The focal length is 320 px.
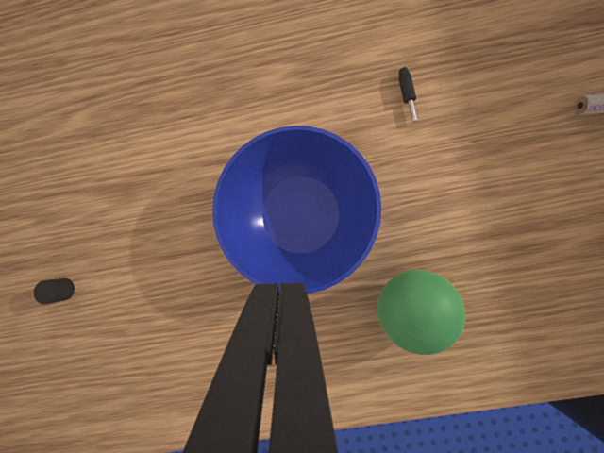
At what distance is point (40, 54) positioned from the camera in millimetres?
295

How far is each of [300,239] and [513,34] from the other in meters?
0.238

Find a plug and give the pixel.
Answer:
(408,91)

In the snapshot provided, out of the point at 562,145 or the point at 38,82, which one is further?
the point at 38,82

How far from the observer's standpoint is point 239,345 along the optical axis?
8.0cm

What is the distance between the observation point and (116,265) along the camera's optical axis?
274 mm

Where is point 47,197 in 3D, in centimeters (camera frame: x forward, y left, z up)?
(28.4, 22.7, 2.6)

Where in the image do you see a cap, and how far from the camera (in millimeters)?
(54,291), 257 millimeters

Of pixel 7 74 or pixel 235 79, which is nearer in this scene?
pixel 235 79

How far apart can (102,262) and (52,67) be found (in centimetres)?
18.8

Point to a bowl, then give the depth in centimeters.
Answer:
[296, 209], 25.8 centimeters

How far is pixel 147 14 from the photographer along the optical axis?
28.8cm

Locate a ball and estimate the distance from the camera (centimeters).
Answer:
[421,311], 19.4 centimeters

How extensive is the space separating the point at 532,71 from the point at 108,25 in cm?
36.7

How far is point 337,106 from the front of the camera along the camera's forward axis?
0.870 ft

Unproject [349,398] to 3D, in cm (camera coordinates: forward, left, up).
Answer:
(24.8, -3.7, -13.4)

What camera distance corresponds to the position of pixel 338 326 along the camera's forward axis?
0.829ft

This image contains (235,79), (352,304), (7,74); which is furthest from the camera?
(7,74)

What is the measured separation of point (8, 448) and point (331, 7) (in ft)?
1.534

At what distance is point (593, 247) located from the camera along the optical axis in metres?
0.239

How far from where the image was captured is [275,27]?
275 millimetres
